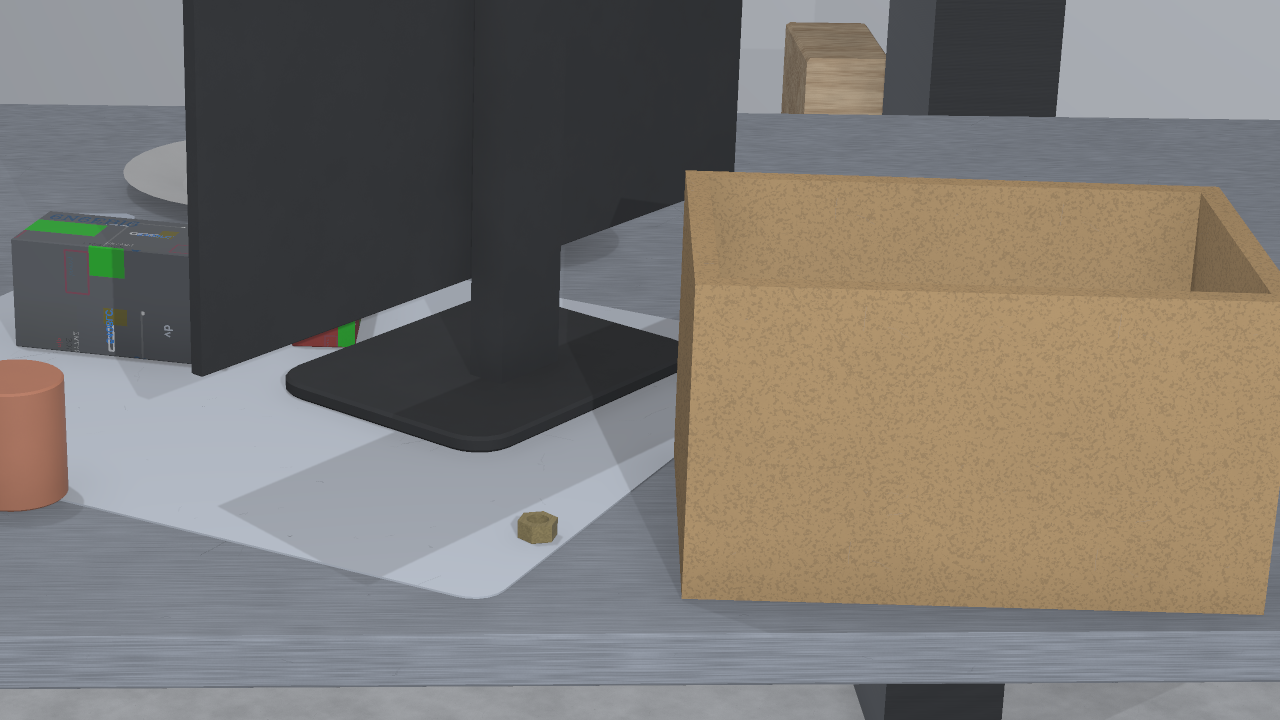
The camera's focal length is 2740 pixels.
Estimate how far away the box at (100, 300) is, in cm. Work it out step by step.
Physical span ≈ 8.7 cm
Endpoints: (96, 353), (108, 217)
Apparent span = √((108 − 96)² + (353 − 217)²) = 137 px
Depth = focal length × physical span ÷ apparent span = 2740 × 8.7 ÷ 137 = 174.0 cm
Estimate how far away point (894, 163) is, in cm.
218.4
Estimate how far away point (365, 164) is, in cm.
154.9
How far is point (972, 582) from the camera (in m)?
1.402
